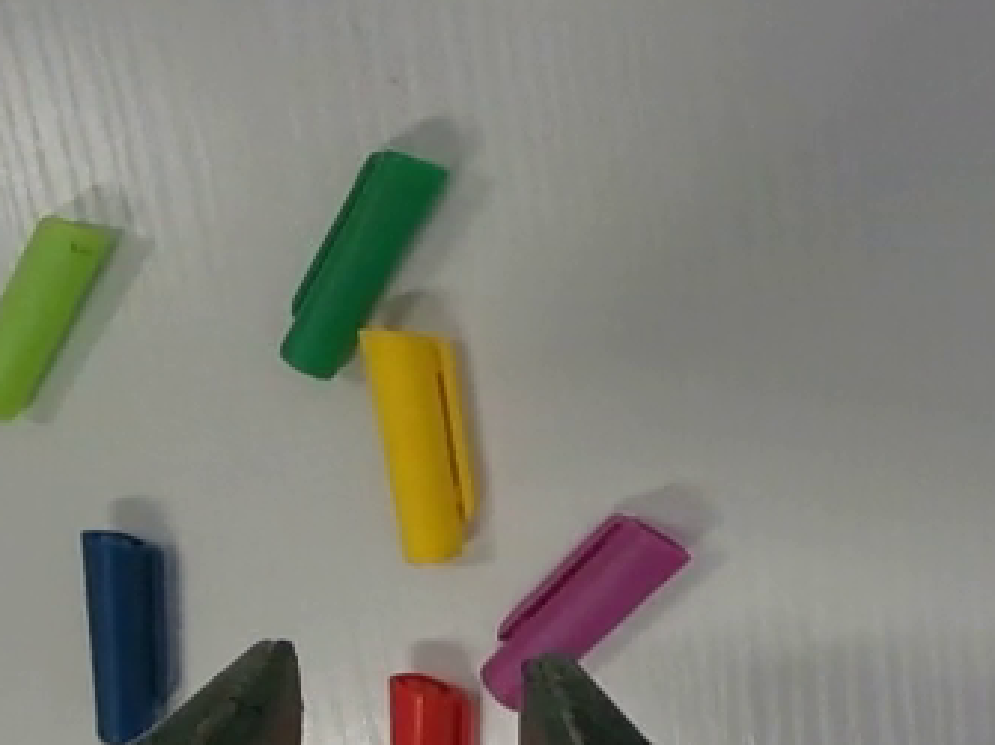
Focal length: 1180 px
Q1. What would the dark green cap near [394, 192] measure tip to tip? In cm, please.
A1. ~4.0 cm.

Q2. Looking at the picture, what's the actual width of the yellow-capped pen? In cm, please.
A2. ~1.5 cm.

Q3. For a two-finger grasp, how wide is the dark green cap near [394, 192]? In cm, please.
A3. ~1.3 cm.

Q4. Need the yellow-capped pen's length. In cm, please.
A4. ~4.0 cm.

